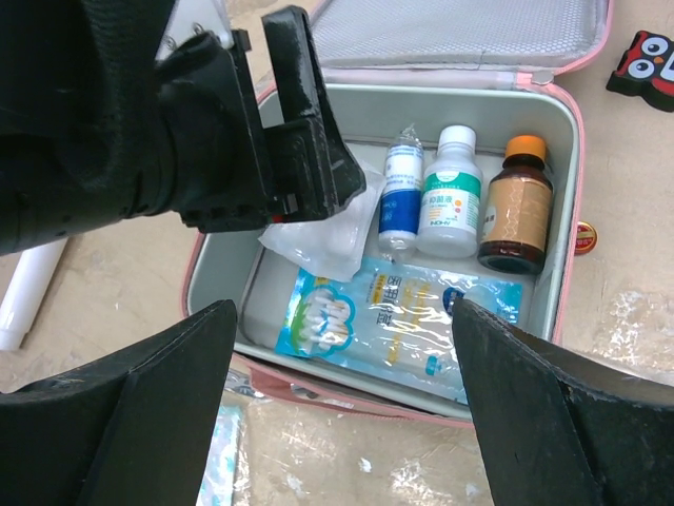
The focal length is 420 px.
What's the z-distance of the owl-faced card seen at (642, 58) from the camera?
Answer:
32.5 cm.
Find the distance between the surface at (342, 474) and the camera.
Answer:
31.3 cm.
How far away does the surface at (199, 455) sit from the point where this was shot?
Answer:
11.4 cm.
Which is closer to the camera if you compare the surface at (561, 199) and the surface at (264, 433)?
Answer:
The surface at (561, 199).
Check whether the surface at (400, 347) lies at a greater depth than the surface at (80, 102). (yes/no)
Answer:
Yes.
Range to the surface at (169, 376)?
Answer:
9.4 cm.
